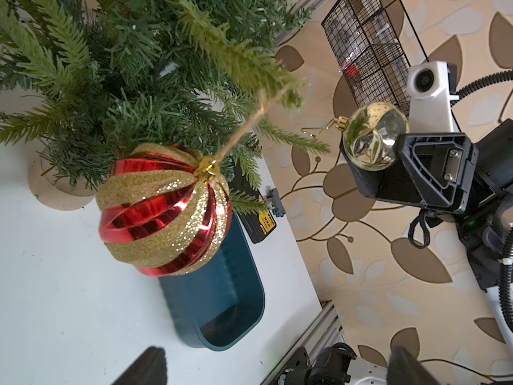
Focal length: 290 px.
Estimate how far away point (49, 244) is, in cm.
35.5
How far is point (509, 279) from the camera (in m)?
0.330
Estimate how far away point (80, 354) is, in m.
0.340
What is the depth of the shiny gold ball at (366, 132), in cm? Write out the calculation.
Physical size ≈ 4.6 cm
Edge pixels: (346, 125), (395, 143)
Size in the image = √((395 - 346)² + (143 - 125)²) = 52 px
Distance = focal length × physical size / size in the image = 290 × 4.6 / 52 = 25.7 cm
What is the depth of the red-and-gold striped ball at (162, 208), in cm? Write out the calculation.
Physical size ≈ 6.9 cm
Edge pixels: (108, 179), (221, 241)
Size in the image = √((221 - 108)² + (241 - 179)²) = 129 px
Distance = focal length × physical size / size in the image = 290 × 6.9 / 129 = 15.5 cm
